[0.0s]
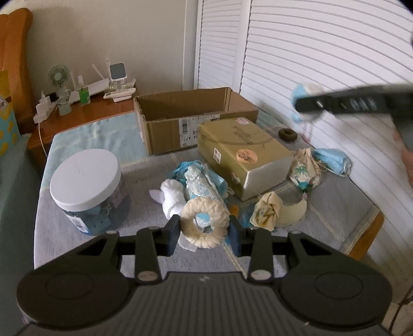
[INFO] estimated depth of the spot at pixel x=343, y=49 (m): 0.245
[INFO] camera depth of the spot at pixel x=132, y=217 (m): 0.240
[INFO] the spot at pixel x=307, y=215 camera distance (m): 0.254
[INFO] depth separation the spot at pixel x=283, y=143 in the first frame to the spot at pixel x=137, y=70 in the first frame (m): 0.465
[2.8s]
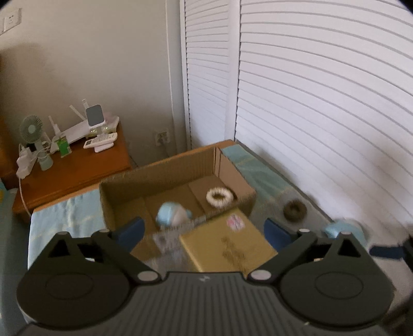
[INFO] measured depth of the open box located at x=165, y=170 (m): 0.339
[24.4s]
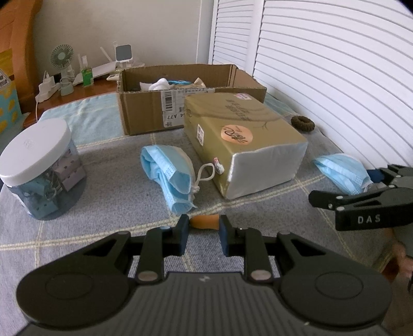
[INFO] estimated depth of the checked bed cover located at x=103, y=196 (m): 0.181
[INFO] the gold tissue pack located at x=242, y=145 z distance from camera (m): 0.157
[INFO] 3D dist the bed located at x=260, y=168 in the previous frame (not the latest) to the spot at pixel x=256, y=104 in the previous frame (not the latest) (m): 0.147
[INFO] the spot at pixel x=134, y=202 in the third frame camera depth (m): 0.180
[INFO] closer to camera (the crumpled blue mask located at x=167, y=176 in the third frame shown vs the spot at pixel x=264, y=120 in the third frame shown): crumpled blue mask located at x=167, y=176 in the third frame shown
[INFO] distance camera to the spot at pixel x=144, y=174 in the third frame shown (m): 0.208
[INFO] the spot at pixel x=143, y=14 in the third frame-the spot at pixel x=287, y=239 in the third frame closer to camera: spot at pixel x=287, y=239 in the third frame
